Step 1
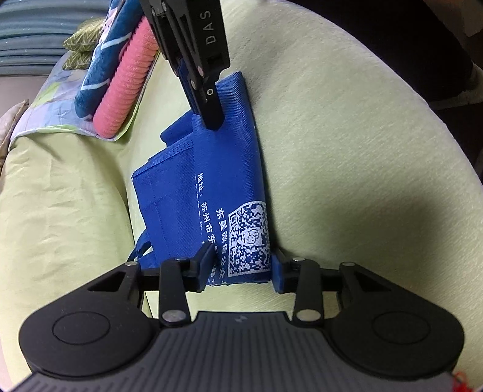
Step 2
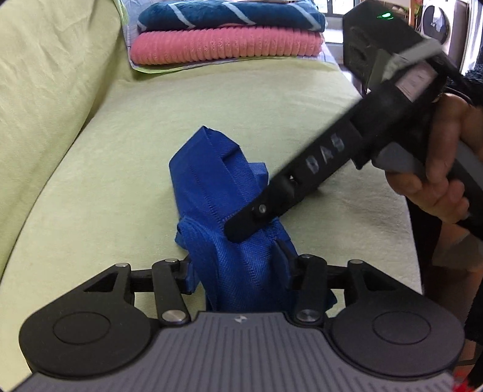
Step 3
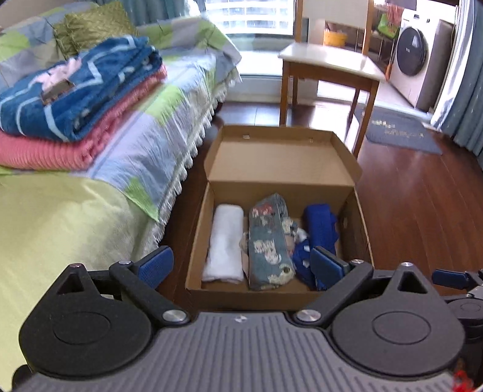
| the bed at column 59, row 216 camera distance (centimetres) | 28.0 |
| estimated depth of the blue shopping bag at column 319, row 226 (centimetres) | 46.9 |
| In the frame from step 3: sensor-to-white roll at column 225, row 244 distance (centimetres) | 46.9 |
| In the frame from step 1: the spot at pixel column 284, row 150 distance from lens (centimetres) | 16.1 |
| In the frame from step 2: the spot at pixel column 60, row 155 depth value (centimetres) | 35.1 |
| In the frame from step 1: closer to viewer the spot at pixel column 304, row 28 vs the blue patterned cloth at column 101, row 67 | spot at pixel column 304, row 28 |
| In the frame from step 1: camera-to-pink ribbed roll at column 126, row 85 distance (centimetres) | 49.9 |
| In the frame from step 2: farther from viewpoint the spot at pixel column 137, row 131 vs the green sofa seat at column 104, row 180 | spot at pixel column 137, row 131 |
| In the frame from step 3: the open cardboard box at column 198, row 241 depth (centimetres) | 41.2 |
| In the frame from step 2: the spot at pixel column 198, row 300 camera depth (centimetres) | 16.9 |
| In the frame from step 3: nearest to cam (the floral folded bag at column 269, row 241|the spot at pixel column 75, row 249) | spot at pixel column 75, row 249 |
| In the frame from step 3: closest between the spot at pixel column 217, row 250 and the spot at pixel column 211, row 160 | spot at pixel column 217, row 250 |
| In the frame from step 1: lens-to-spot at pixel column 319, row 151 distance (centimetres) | 13.8 |
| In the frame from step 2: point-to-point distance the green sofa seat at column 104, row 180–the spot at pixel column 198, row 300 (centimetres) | 23.1 |
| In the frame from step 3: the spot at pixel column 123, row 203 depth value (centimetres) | 37.0 |
